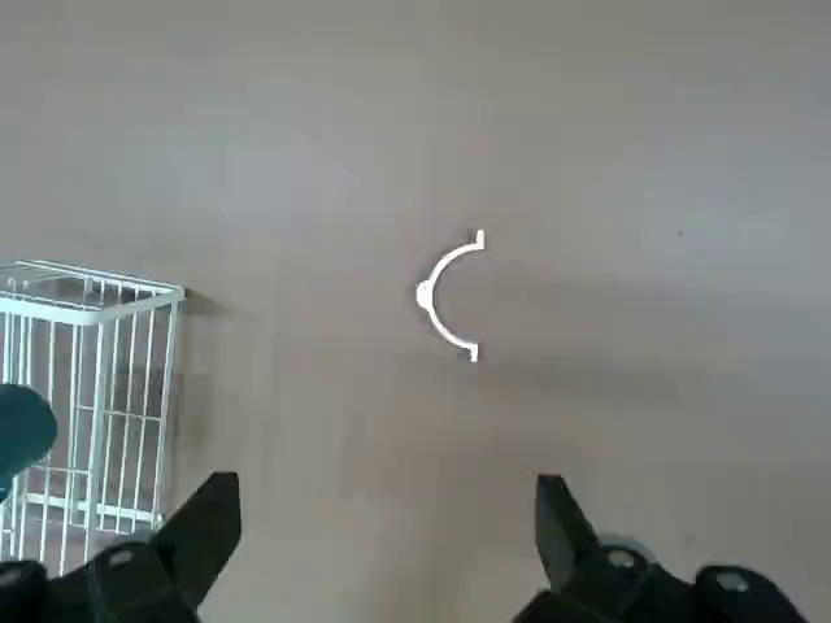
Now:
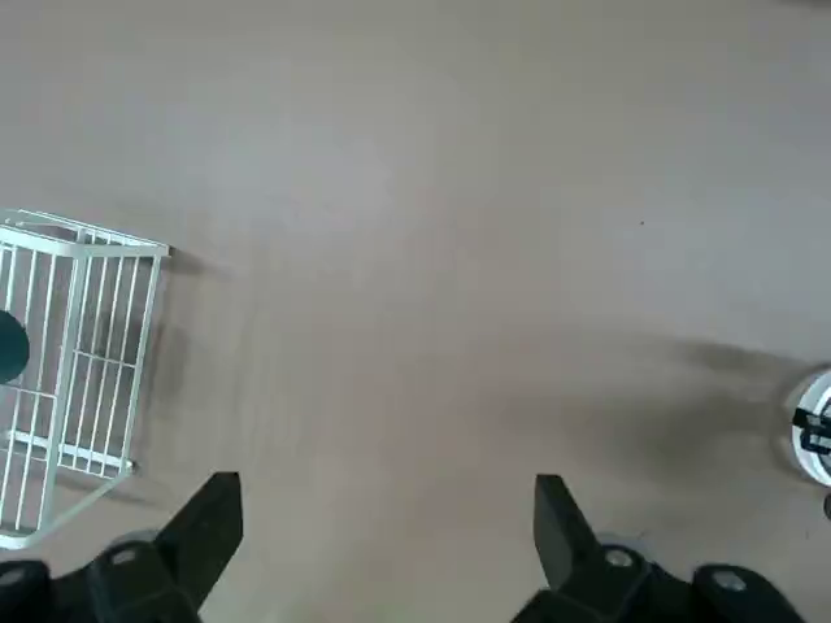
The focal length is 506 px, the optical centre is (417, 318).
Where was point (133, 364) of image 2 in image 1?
[157, 416]
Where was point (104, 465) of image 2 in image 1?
[135, 520]
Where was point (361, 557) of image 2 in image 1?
[411, 590]
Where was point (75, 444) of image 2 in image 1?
[102, 502]
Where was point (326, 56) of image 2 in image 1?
[340, 77]
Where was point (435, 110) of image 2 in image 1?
[460, 129]
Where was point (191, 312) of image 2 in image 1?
[214, 357]
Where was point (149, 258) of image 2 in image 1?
[166, 306]
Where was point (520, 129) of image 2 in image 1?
[549, 143]
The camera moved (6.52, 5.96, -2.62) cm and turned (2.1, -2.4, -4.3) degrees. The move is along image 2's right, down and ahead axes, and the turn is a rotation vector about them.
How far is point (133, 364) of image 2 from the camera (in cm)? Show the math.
Match in image 1: (157, 416)
Lens distortion: small
With the camera's turn undone = (157, 416) rotated by (-2.1, 2.4, 4.3) degrees = (174, 414)
Disparity in y = 414 - 364 = 50 px
Pixels from centre = 414 - 318 = 96 px
Depth = (focal length · move down - pixels from centre · move ahead) / disparity = (506 · 5.96 - 96 · (-2.62)) / 50 = (3015.76 - (-251.52)) / 50 = 3267.28 / 50 = 65.3 cm
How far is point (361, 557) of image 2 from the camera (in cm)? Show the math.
Match in image 1: (411, 590)
Lens distortion: small
With the camera's turn undone = (411, 590) rotated by (-2.1, 2.4, 4.3) degrees = (411, 614)
Disparity in y = 614 - 557 = 57 px
Pixels from centre = 614 - 318 = 296 px
Depth = (focal length · move down - pixels from centre · move ahead) / disparity = (506 · 5.96 - 296 · (-2.62)) / 57 = (3015.76 - (-775.52)) / 57 = 3791.28 / 57 = 66.5 cm
